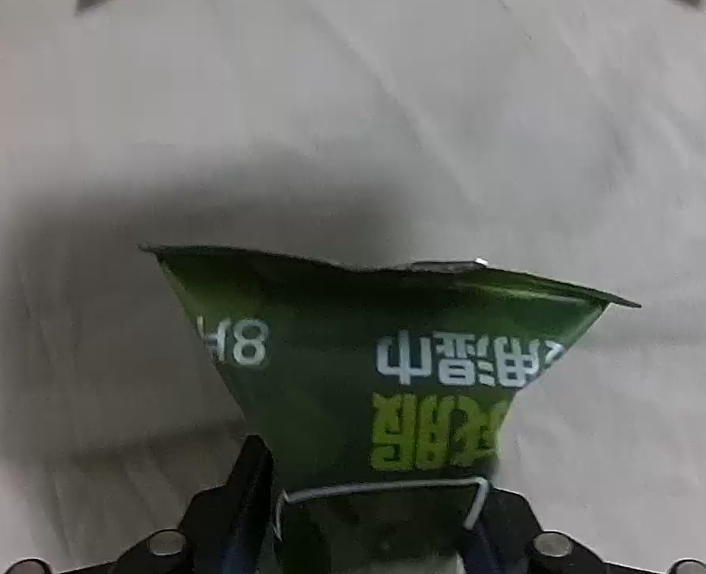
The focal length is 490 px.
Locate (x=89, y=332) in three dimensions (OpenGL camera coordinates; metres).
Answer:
(-0.075, -0.012, -0.125)

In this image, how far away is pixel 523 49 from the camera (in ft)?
0.397

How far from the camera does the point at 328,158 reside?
4.86 inches

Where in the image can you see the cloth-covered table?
(678, 119)

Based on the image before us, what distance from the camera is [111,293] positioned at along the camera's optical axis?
0.415 feet

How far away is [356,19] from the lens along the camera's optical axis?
4.73 inches

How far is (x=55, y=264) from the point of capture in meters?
0.125

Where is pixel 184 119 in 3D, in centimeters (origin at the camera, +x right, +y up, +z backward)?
(-4.5, 4.5, -12.0)

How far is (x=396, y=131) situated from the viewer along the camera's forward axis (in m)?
0.122

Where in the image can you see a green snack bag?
(391, 373)

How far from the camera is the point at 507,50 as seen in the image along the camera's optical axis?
4.76 inches

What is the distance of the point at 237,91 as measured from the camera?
0.120 meters
